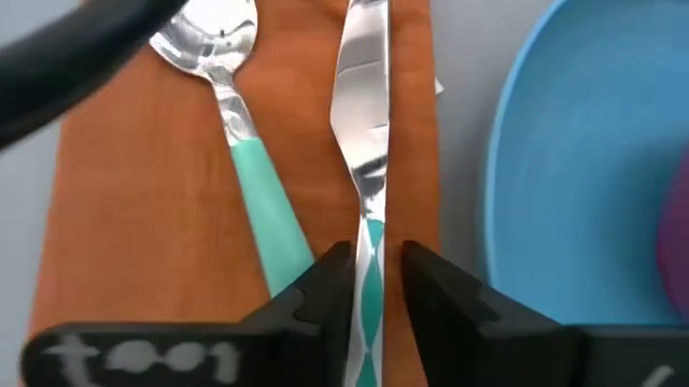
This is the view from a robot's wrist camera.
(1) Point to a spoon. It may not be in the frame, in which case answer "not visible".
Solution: (233,97)
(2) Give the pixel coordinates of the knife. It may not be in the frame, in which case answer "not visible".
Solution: (364,128)
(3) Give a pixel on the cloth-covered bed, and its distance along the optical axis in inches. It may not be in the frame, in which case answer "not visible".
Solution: not visible
